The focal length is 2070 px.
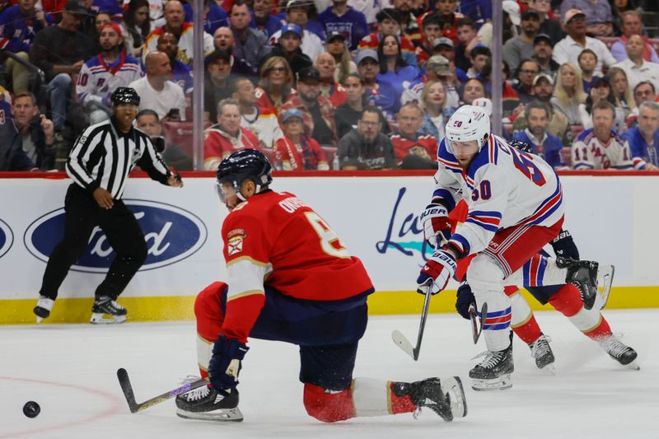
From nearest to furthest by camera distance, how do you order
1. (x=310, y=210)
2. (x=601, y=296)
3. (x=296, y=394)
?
(x=310, y=210)
(x=296, y=394)
(x=601, y=296)

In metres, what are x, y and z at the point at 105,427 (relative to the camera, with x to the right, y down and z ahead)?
(-0.75, 0.69, 6.90)

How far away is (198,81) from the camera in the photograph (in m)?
13.2

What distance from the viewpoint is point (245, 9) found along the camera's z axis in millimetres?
13312

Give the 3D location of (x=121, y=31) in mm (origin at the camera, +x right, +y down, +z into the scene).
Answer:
(-1309, -1182, 13039)

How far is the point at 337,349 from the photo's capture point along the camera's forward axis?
22.2ft

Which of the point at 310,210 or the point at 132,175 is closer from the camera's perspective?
the point at 310,210

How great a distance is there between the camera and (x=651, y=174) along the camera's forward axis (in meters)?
14.0

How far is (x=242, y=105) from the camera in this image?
1331 cm

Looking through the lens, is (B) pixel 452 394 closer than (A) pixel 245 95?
Yes

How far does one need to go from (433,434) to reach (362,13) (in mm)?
7631

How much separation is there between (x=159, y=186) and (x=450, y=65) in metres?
2.45

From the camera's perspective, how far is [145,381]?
8.73 meters

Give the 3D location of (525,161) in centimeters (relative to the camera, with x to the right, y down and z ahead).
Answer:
(82, -24, 870)

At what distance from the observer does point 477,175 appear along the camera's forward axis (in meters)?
8.26

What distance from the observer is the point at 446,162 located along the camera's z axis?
29.9 ft

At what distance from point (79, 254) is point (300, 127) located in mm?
1843

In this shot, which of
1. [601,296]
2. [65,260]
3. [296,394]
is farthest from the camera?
[65,260]

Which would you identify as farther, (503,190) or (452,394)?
(503,190)

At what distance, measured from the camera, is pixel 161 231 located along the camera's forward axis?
1291 cm

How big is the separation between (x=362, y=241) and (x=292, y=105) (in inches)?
39.3

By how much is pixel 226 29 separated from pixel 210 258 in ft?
4.91

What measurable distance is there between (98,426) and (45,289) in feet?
17.5
